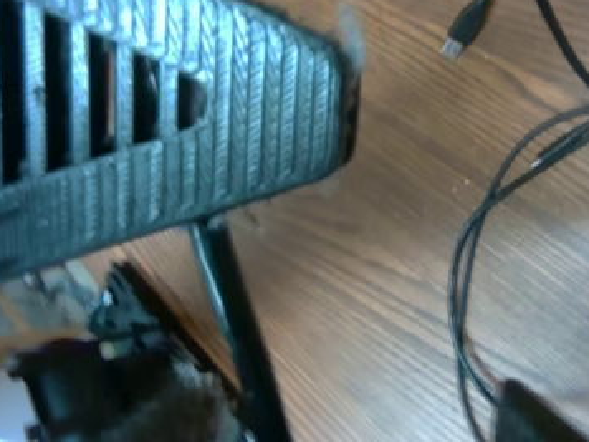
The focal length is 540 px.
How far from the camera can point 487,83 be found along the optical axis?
0.358 meters

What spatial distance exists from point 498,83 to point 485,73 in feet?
0.041

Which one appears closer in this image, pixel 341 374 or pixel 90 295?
pixel 341 374

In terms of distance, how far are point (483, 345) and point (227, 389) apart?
265mm

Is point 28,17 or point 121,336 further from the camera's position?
point 121,336

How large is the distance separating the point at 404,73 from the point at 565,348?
226 mm

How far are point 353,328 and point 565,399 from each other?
0.547 feet

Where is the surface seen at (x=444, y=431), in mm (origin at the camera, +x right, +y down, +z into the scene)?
(110, 153, 383)

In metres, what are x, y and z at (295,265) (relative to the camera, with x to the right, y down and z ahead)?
(0.003, 0.039, 0.473)

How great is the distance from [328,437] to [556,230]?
25.5 cm

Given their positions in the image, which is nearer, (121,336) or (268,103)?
(268,103)

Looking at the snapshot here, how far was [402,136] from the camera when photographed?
402 millimetres

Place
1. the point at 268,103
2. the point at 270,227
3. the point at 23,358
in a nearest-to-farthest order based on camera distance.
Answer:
the point at 268,103 → the point at 23,358 → the point at 270,227

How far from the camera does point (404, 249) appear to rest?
1.322ft

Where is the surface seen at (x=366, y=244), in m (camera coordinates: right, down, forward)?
(0.058, 0.018, 0.424)

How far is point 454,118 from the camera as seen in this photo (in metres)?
0.375

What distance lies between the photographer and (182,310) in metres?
0.570

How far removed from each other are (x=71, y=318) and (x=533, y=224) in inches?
22.21

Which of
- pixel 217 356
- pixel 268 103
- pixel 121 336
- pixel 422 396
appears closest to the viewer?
pixel 268 103

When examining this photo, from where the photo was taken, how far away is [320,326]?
0.455 m

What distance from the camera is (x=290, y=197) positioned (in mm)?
476

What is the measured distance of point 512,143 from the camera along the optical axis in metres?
0.347

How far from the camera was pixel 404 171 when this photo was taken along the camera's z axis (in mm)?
402
